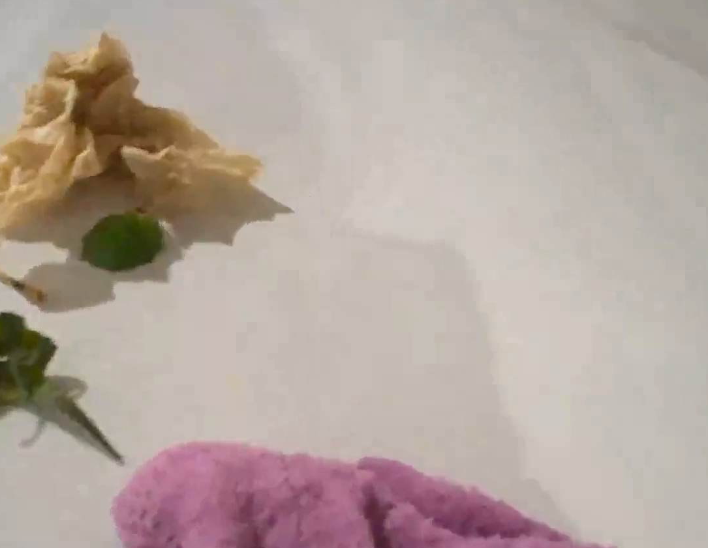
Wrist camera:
Q1. distance from camera to pixel x=669, y=418? Tell me briefly.
A1. Approximately 192mm.

Q2. Distance, pixel x=621, y=154 to pixel x=648, y=500? Tell me briefly.
A2. They're about 180mm apart.

Q3. Pick the farther one: pixel x=586, y=516 or pixel x=617, y=8. Tell me briefly.
A3. Probably pixel x=617, y=8.

